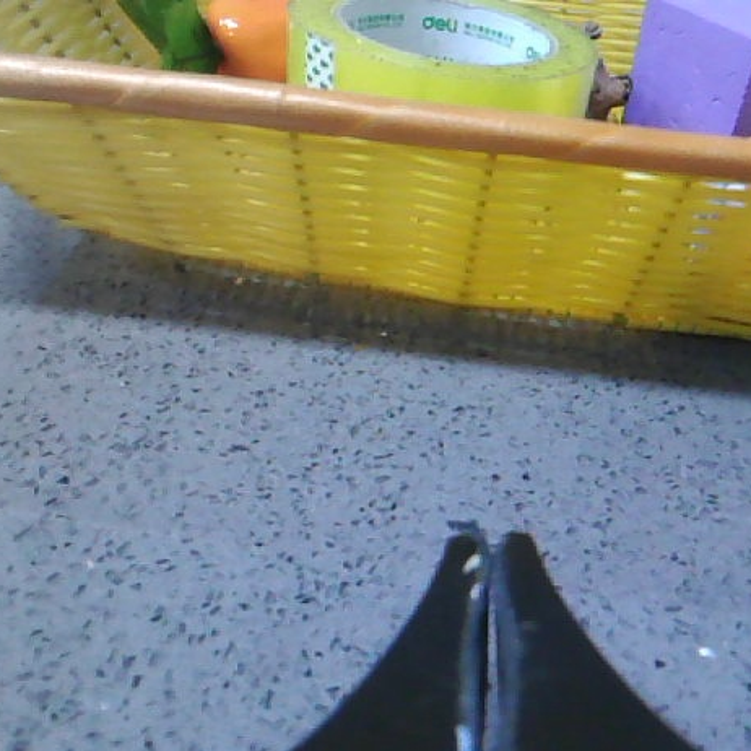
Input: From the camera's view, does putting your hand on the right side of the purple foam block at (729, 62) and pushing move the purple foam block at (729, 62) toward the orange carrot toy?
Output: yes
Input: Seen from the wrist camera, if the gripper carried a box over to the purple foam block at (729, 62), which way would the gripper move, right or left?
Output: right
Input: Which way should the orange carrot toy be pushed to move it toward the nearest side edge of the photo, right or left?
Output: left
